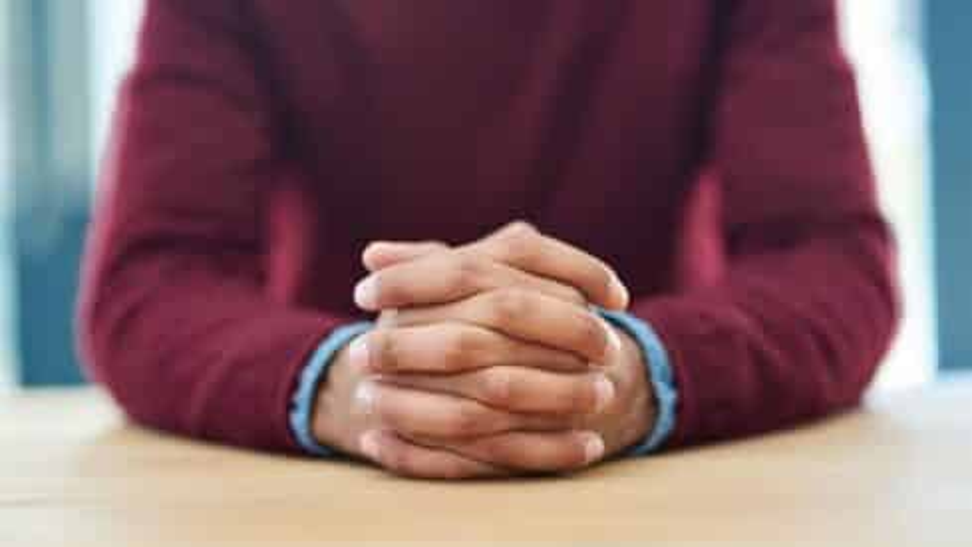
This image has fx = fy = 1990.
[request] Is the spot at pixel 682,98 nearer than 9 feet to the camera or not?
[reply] yes
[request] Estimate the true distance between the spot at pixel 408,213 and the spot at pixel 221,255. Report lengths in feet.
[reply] 0.5 feet
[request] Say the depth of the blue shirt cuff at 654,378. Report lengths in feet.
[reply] 3.1 feet
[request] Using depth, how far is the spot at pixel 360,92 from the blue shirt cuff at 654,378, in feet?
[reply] 1.2 feet
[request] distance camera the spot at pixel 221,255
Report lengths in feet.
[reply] 3.7 feet
